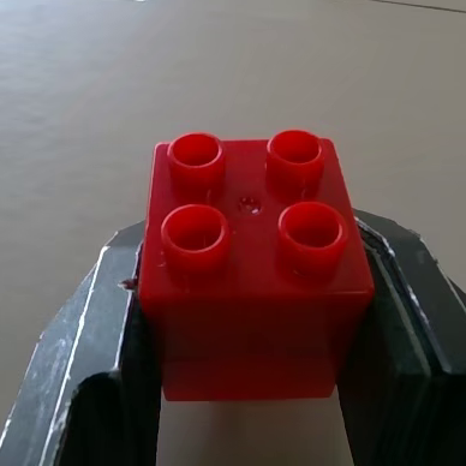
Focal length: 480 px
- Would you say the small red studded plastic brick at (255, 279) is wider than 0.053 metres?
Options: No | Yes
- No
